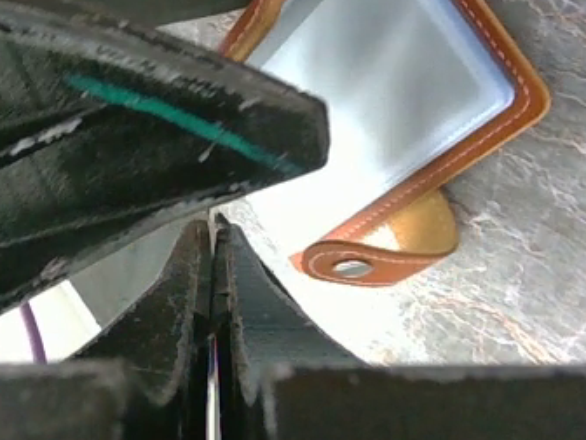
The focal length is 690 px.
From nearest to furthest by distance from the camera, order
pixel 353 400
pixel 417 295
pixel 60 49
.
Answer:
1. pixel 353 400
2. pixel 60 49
3. pixel 417 295

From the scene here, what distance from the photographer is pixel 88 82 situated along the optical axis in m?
0.090

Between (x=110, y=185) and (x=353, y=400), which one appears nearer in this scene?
(x=353, y=400)

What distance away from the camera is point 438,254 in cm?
18.6

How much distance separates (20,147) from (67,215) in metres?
0.015

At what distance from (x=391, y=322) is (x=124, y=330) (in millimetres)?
143

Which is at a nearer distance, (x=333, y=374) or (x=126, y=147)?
(x=333, y=374)

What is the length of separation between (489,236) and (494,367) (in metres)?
0.158

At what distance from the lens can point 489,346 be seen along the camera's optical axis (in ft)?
0.655

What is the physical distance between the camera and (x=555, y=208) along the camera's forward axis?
0.572 ft

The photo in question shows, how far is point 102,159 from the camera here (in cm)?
10.0

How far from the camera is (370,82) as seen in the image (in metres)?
0.171

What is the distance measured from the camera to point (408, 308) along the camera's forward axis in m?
0.214

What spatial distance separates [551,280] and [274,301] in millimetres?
105

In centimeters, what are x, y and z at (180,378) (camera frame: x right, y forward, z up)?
(-1.2, 7.1, -1.6)

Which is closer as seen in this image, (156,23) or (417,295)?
(156,23)

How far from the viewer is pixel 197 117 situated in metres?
0.099

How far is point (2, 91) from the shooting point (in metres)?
0.088

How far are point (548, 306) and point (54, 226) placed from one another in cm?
13.0

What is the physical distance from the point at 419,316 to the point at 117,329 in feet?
0.453

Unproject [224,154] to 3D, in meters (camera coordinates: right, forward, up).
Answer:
(-0.011, 0.105, 0.010)

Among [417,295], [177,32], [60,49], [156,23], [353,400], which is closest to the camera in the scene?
[353,400]

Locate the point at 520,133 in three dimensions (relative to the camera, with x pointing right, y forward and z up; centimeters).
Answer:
(5.6, 17.3, 2.2)
